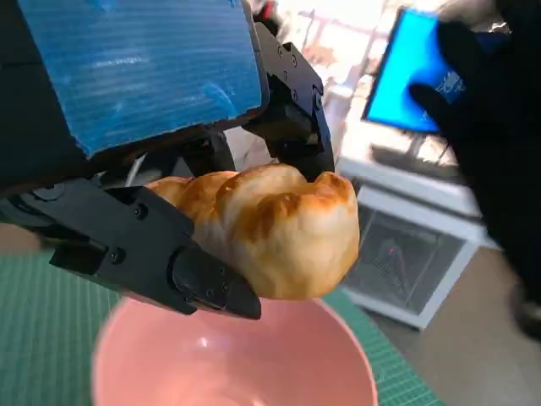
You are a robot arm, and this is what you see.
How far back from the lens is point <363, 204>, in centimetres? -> 102.5 cm
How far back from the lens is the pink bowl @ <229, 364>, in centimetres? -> 27.9 cm
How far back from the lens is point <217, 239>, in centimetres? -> 11.0 cm
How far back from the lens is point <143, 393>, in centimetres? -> 22.1 cm
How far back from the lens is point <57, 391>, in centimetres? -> 26.5 cm
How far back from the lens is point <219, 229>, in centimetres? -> 11.0 cm
